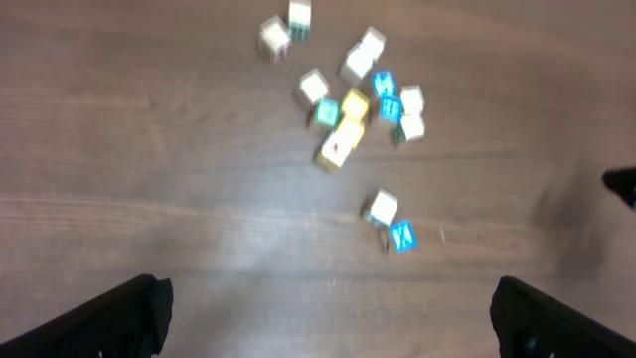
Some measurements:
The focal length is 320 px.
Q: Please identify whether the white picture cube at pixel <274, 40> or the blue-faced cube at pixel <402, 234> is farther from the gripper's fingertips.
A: the white picture cube
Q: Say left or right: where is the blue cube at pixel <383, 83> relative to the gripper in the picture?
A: right
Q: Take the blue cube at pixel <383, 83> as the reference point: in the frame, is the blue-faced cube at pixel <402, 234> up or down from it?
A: down
